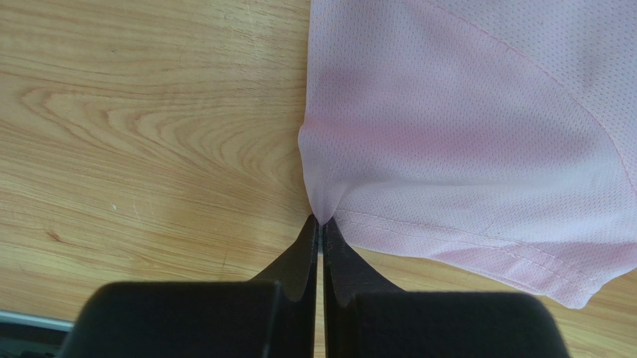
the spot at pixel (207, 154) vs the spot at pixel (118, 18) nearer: The spot at pixel (118, 18)
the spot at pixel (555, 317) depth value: 19.1 centimetres
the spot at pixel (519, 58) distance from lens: 10.5 centimetres
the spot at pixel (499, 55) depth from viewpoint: 10.5 centimetres
